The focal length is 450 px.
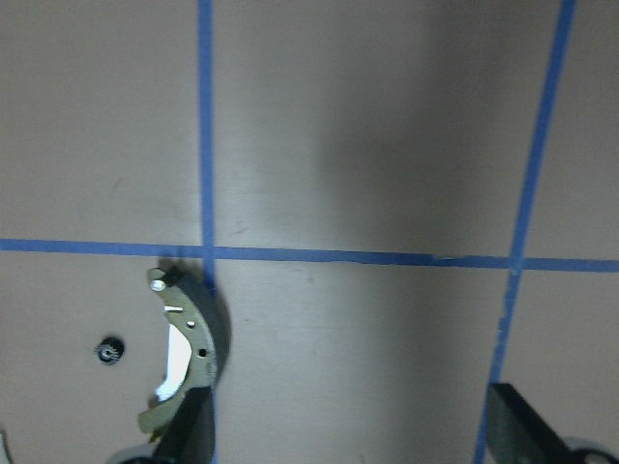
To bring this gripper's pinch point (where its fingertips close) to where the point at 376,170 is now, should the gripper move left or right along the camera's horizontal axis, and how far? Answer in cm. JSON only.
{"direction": "right", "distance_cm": 3.4}

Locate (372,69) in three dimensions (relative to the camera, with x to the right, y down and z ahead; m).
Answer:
(0.041, -0.111, 0.307)

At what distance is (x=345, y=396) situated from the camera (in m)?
0.385

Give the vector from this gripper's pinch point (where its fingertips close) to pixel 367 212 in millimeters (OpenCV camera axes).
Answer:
(28, -73, 176)

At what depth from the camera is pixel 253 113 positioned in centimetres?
32.0

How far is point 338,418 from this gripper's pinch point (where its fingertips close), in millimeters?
255

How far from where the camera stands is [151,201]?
34.3 cm

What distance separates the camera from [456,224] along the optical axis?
1.102 ft

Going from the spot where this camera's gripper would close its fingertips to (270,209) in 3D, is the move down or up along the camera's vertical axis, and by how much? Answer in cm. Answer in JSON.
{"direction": "up", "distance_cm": 7.5}

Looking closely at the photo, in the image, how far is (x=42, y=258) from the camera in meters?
0.361

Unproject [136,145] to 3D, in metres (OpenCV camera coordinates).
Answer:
(-0.131, -0.063, 0.331)

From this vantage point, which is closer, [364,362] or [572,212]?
[572,212]

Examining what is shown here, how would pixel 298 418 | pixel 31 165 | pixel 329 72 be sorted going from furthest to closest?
1. pixel 298 418
2. pixel 31 165
3. pixel 329 72

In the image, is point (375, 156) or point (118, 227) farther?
point (118, 227)

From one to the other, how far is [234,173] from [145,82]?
88 mm

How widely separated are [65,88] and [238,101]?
0.126 metres

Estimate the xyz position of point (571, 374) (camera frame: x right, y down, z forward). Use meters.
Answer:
(0.212, 0.118, 0.368)

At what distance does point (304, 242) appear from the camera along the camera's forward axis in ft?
1.136

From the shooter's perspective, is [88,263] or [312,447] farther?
[312,447]

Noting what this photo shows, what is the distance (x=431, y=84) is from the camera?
30.8 cm

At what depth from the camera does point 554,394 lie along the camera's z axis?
374mm

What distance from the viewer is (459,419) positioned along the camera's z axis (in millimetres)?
386

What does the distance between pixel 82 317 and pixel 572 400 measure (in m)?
0.416

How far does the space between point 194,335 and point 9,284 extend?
165mm

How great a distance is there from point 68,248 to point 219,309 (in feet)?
0.423

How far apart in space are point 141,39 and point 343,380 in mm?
306

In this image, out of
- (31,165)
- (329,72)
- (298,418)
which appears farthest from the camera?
(298,418)
